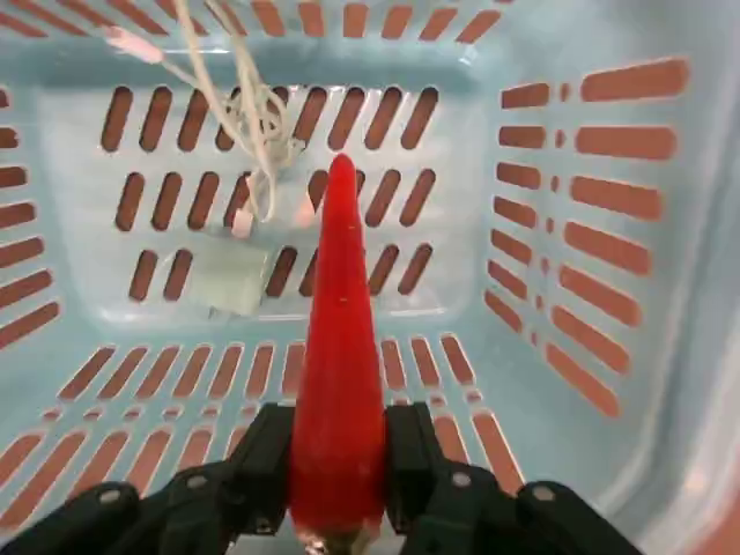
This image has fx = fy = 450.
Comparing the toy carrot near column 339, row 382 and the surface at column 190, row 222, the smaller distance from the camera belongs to the toy carrot near column 339, row 382.
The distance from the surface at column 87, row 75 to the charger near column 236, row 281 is 0.14 m.
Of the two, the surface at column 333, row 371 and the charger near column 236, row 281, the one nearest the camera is the surface at column 333, row 371.
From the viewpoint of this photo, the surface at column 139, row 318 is 0.29 m away.
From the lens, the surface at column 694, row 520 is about 0.14 m away.
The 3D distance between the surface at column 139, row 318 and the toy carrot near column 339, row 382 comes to 0.22 m.
